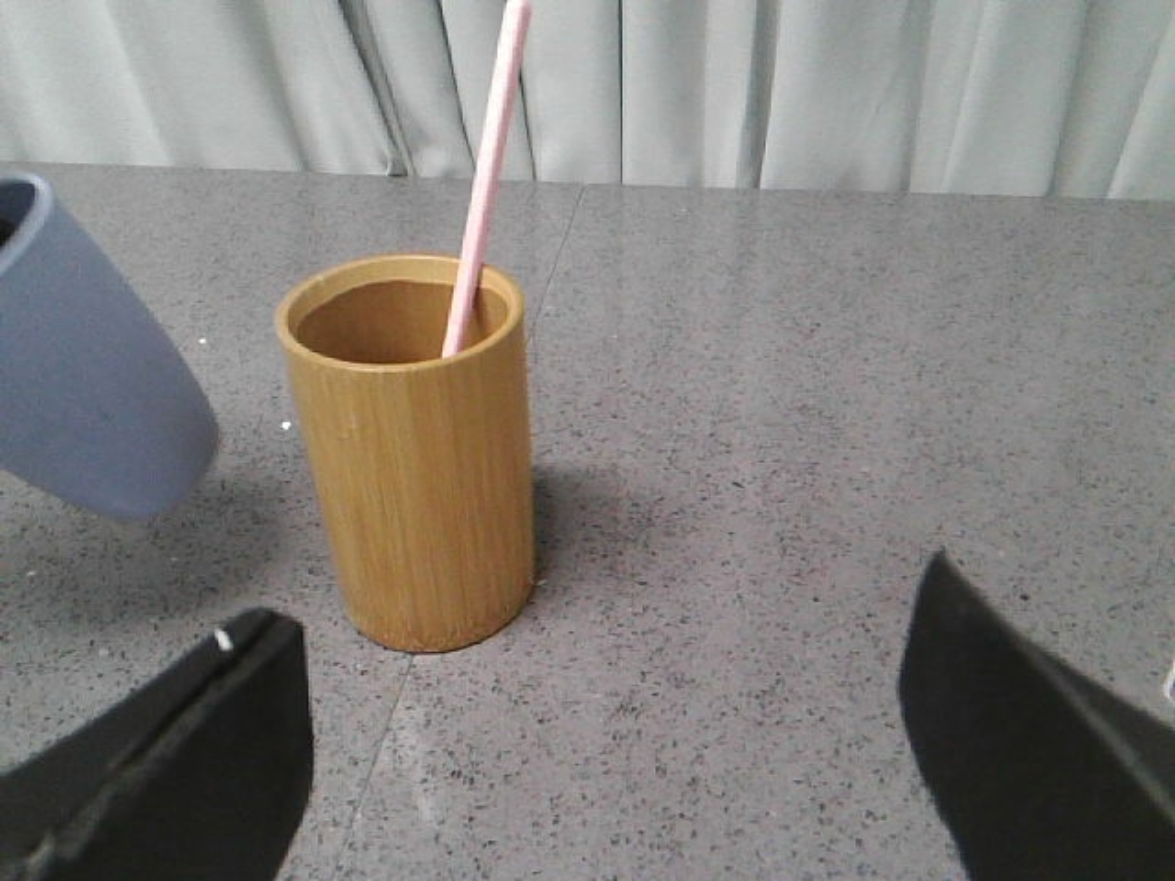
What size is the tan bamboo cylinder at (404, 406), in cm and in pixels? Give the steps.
True size ~ 14.9 cm
Edges: (396, 255), (417, 651)
Size in pixels = sqrt((417 - 396)**2 + (651 - 255)**2) = 397 px
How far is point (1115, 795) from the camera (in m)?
0.072
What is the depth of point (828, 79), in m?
0.659
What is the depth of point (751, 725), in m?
0.321
